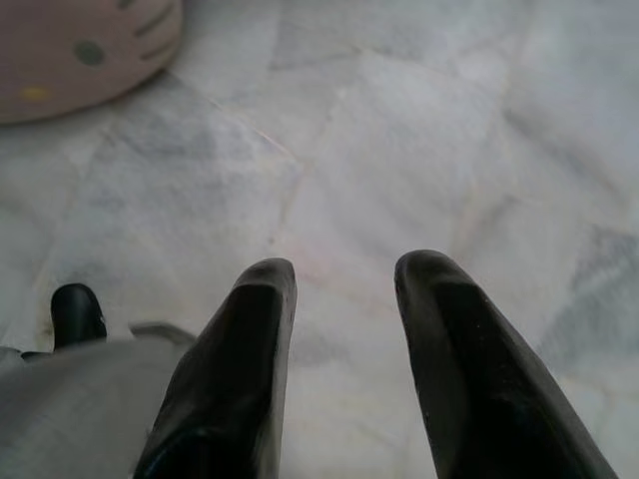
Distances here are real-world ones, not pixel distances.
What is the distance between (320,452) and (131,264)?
0.413 metres

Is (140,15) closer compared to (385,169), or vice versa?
(140,15)

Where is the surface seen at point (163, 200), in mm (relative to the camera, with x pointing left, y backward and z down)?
(243, -626, -54)

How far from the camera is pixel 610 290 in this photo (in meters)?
0.646

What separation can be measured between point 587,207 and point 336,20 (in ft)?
1.672

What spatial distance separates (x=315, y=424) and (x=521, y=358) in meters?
0.623

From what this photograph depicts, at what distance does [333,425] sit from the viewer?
2.041 ft

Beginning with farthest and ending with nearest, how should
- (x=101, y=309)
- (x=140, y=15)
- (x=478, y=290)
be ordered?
1. (x=101, y=309)
2. (x=140, y=15)
3. (x=478, y=290)

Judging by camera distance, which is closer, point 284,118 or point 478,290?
point 478,290

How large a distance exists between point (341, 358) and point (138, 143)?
0.465 m

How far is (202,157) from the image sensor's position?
633 millimetres

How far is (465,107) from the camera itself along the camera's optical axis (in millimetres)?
651

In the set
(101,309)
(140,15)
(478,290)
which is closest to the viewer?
(478,290)

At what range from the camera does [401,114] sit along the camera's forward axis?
0.647 meters

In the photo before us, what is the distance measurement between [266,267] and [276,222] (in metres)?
0.545

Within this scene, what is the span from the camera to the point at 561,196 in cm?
65.0

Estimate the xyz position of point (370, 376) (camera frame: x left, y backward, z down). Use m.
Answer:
(-0.080, -0.624, 0.221)

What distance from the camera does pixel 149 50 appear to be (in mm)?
559

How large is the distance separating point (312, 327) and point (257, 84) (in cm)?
39.6

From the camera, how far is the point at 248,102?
0.642 m

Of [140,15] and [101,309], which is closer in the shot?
[140,15]

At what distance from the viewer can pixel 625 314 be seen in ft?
2.114

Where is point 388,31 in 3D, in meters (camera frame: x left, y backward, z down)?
(-0.114, -0.655, -0.333)
